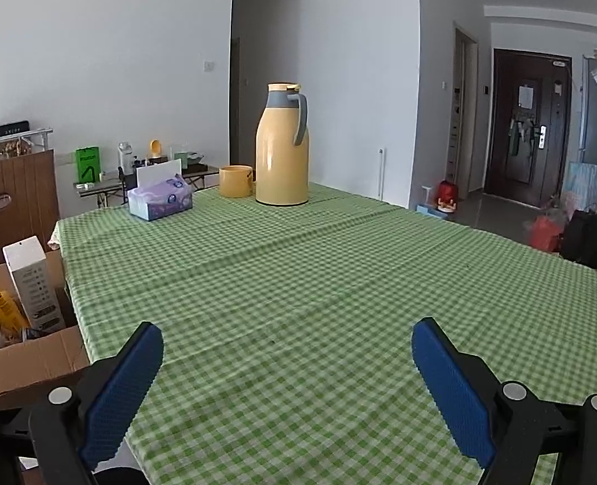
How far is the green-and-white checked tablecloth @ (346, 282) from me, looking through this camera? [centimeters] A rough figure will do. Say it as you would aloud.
fifty-two centimetres
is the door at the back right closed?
Yes, it looks closed
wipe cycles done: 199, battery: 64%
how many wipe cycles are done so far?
199 cycles
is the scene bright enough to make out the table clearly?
Yes, it's well lit
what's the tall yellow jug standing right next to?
A yellow mug
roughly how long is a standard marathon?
About 42.2 km
